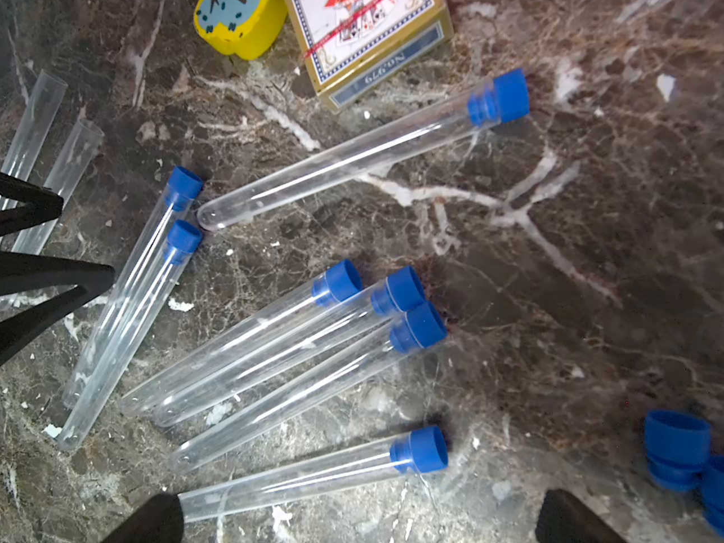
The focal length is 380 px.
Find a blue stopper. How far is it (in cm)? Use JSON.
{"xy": [417, 453], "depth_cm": 14.4}
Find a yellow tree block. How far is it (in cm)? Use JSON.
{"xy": [241, 12], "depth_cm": 18.5}
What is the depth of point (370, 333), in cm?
16.4
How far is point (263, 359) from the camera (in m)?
0.188
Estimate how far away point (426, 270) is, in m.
0.160
